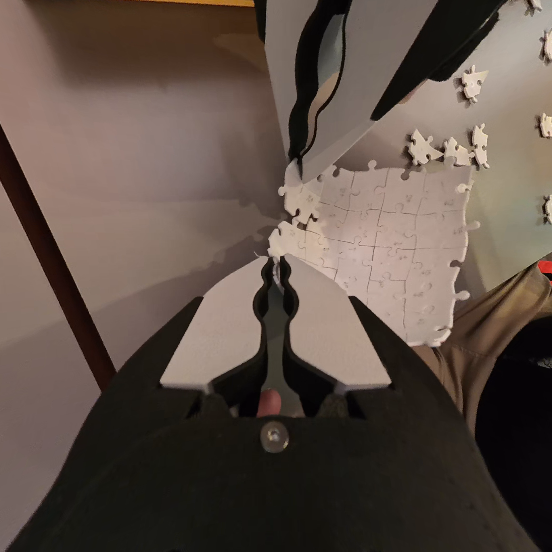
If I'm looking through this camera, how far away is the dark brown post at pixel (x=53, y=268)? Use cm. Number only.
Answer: 13.3
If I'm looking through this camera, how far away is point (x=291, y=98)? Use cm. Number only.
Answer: 11.1
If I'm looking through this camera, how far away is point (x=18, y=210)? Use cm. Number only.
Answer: 12.6
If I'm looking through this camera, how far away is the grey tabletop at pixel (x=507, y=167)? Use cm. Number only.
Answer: 27.4
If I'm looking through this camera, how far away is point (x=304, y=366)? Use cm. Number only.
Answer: 6.7
